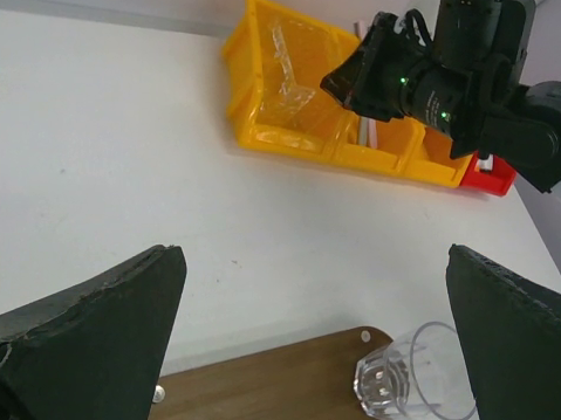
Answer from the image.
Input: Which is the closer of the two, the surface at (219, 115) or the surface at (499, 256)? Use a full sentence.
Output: Between the surface at (219, 115) and the surface at (499, 256), the one closer to the camera is the surface at (219, 115).
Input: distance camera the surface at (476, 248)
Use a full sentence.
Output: Relative to the camera, the surface at (476, 248) sits at a depth of 680 mm.
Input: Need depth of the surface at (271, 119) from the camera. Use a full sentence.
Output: From the lens, the surface at (271, 119) is about 546 mm away.
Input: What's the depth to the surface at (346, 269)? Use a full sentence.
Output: The range from the camera to the surface at (346, 269) is 529 mm.
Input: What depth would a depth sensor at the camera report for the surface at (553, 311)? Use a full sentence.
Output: As far as I can tell, the surface at (553, 311) is 85 mm from the camera.
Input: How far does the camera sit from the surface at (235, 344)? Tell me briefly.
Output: The depth at the surface at (235, 344) is 424 mm.
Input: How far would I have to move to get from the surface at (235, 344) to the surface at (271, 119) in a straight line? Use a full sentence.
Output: The direct distance between the surface at (235, 344) and the surface at (271, 119) works out to 262 mm.
